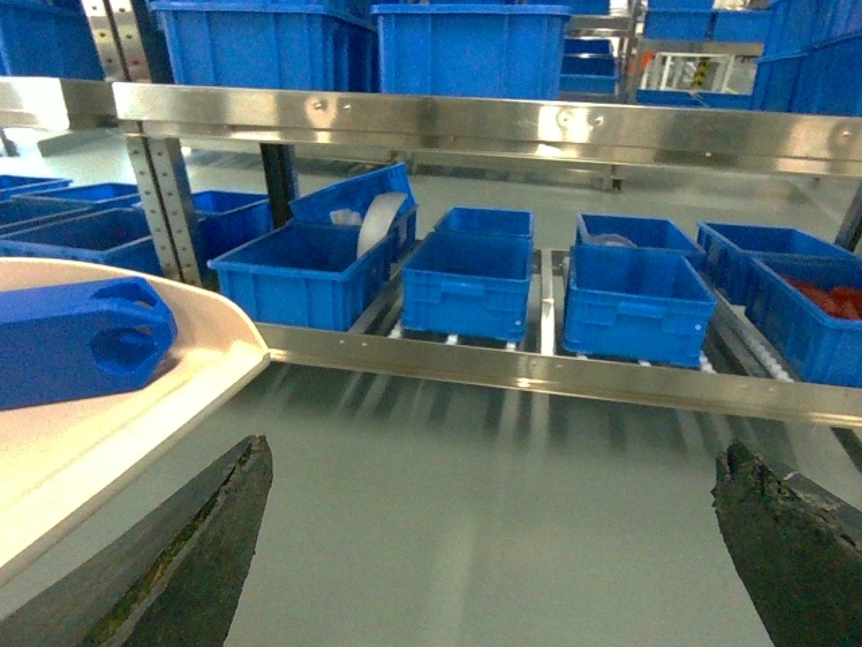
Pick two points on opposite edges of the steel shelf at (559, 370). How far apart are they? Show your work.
Real span ≈ 9.3 cm
Opposite edges: (557, 394), (561, 356)
Apparent span = √((561 - 557)² + (394 - 356)²) = 38 px
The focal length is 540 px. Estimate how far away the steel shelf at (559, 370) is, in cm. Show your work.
Depth = focal length × real span / apparent span = 540 × 9.3 / 38 = 132.2 cm
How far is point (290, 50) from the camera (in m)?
1.038
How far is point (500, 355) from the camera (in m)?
1.256
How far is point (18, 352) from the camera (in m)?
0.251
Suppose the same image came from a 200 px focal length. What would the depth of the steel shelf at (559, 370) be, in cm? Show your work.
Depth = focal length × real span / apparent span = 200 × 9.3 / 38 = 48.9 cm
